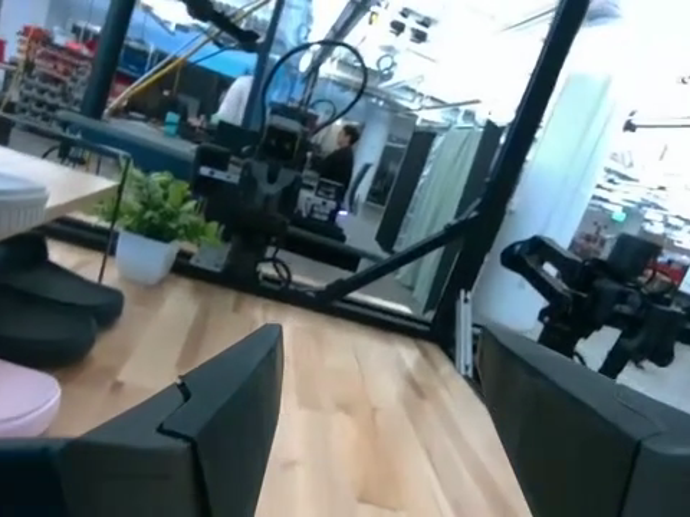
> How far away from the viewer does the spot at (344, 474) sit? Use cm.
42.3
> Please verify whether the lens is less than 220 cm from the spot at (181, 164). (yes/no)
yes
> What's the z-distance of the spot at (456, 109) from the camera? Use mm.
5064
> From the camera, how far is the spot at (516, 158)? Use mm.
766
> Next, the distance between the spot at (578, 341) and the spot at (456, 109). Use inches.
181.0
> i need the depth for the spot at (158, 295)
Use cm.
64.8
